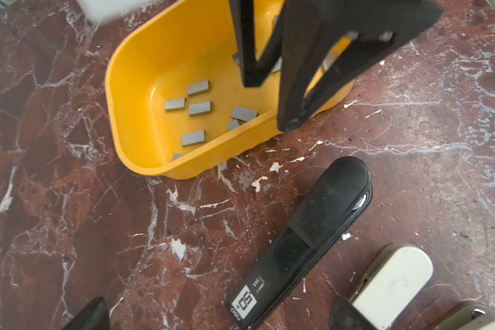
How long is it, the black stapler near column 303, row 240? Give it in cm. Answer in a sentence. -> In real life, the black stapler near column 303, row 240 is about 14.1cm long.
I'm trying to tell which is farther from the camera, the yellow tray near column 137, row 89 or the black stapler near column 303, row 240. Answer in a sentence. -> For the yellow tray near column 137, row 89 versus the black stapler near column 303, row 240, the deeper object is the yellow tray.
open gripper how much for the black stapler near column 303, row 240? Give it in cm. Answer in a sentence. -> A gripper closing on the black stapler near column 303, row 240 needs an opening of about 3.1cm.
